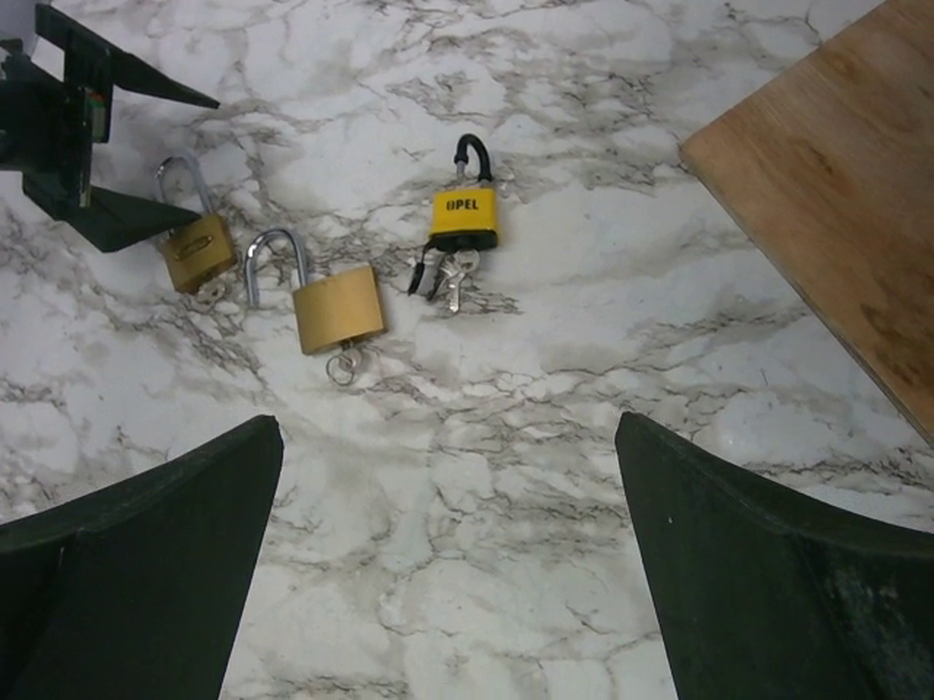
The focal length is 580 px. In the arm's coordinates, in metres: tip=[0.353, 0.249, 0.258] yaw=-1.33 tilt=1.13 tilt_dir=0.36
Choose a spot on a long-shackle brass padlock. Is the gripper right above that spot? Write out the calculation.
Long-shackle brass padlock: pixel (339, 309)
Where the gripper would land: (553, 466)
Gap right in the picture ≈ -0.147 m
Gap up in the picture ≈ 0.113 m
Picture right, in the arm's axes = (cos(yaw), sin(yaw)) = (cos(-1.33), sin(-1.33)) = (0.238, -0.971)
Picture up, in the arm's axes = (-sin(yaw), cos(yaw)) = (0.971, 0.238)
Move = gap right * picture right + gap up * picture up = -0.147 * (0.238, -0.971) + 0.113 * (0.971, 0.238) = (0.075, 0.170) m
New position = tip + move = (0.353, 0.249) + (0.075, 0.170) = (0.428, 0.419) m
Length of the move = sqrt(0.075^2 + 0.170^2) = 0.186 m
Lined up (within 0.02 m)? 0.186 >= 0.02, so no
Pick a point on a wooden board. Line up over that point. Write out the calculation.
Wooden board: pixel (819, 164)
Where the gripper would land: (553, 466)
Gap right in the picture ≈ 0.177 m
Gap up in the picture ≈ 0.181 m
Picture right, in the arm's axes = (cos(yaw), sin(yaw)) = (cos(-1.33), sin(-1.33)) = (0.238, -0.971)
Picture up, in the arm's axes = (-sin(yaw), cos(yaw)) = (0.971, 0.238)
Move = gap right * picture right + gap up * picture up = 0.177 * (0.238, -0.971) + 0.181 * (0.971, 0.238) = (0.218, -0.129) m
New position = tip + move = (0.353, 0.249) + (0.218, -0.129) = (0.571, 0.120) m
Length of the move = sqrt(0.218^2 + (-0.129)^2) = 0.253 m
Lined up to begin with (within 0.02 m)? 0.253 >= 0.02, so no
